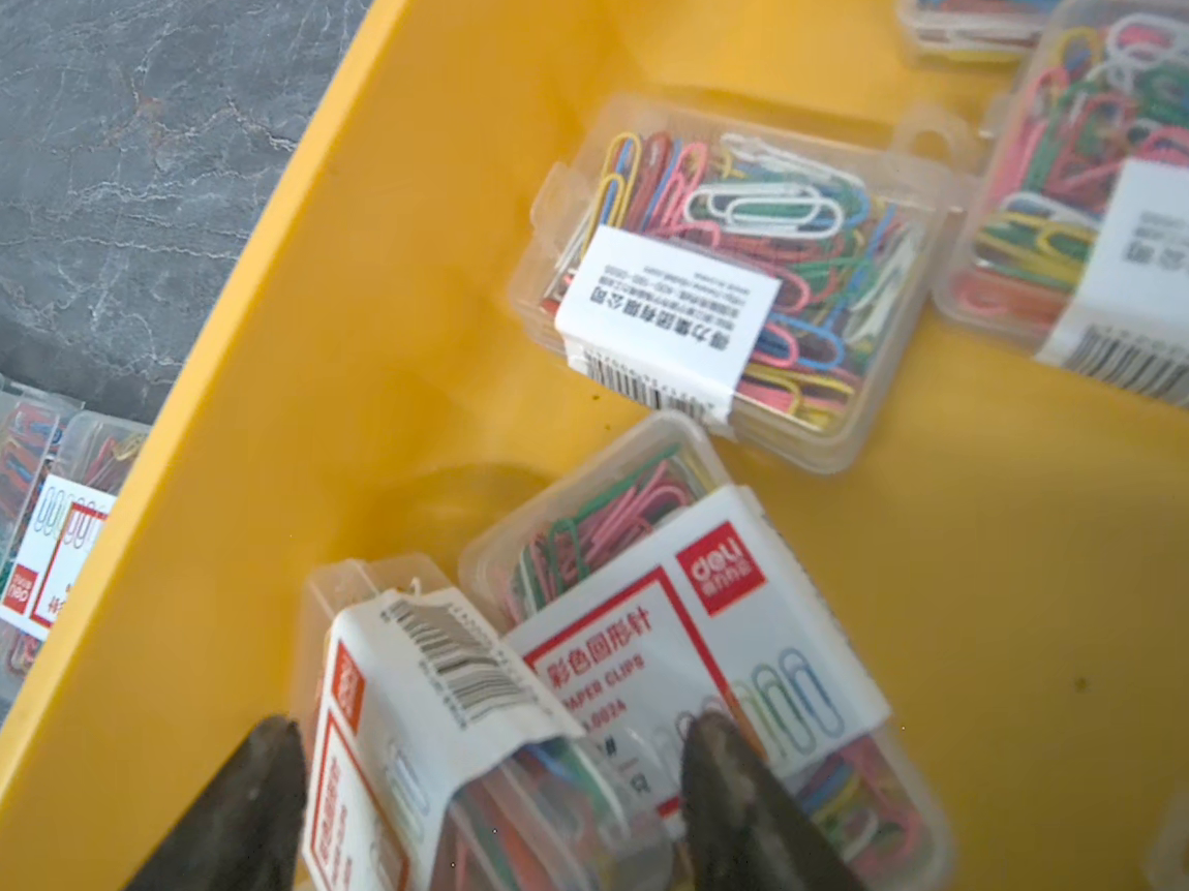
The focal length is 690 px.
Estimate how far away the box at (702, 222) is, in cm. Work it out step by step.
Actual size ≈ 7.0 cm
Edges: (562, 168), (921, 307)
Size in the image = √((921 - 562)² + (307 - 168)²) = 385 px
Distance from the camera = focal length · actual size / size in the image = 690 · 7.0 / 385 = 12.5 cm
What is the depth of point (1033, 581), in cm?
10.8
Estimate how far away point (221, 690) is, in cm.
12.1
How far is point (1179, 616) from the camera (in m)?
0.10
